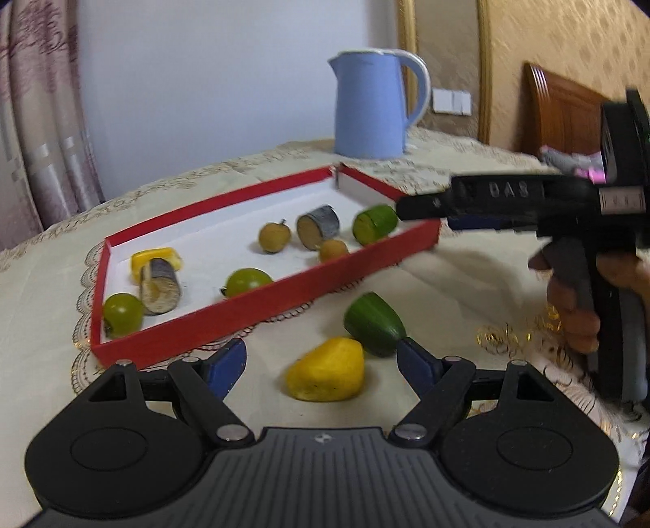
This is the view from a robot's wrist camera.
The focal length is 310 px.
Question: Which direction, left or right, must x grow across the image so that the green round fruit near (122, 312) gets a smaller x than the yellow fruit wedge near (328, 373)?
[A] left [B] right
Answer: [B] right

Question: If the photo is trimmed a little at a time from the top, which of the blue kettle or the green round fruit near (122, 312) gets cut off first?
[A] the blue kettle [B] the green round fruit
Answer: [A] the blue kettle

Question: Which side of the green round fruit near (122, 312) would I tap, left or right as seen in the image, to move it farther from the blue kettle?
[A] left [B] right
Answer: [B] right

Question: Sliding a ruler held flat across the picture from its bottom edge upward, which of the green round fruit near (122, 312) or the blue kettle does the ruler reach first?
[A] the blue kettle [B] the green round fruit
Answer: [B] the green round fruit

